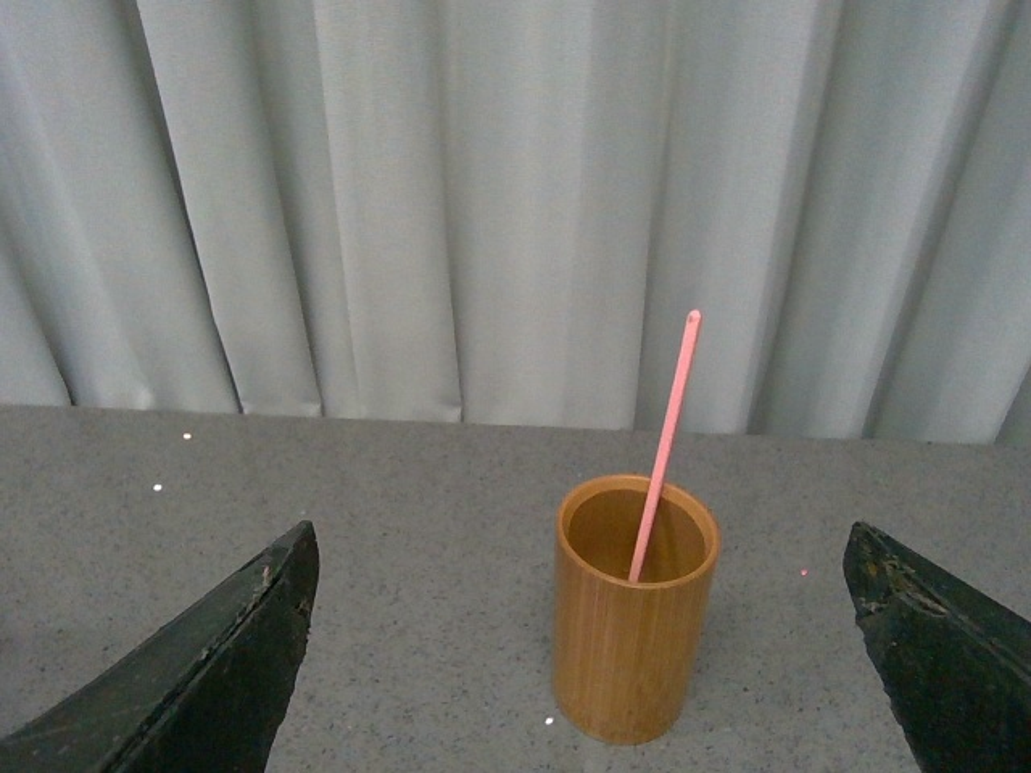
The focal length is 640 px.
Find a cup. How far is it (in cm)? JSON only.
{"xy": [629, 635], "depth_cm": 31.1}
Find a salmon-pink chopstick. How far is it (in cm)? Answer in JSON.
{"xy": [693, 326], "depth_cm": 33.8}
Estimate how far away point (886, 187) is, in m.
0.52
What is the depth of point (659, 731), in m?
0.36
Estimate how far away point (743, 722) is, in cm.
37.0
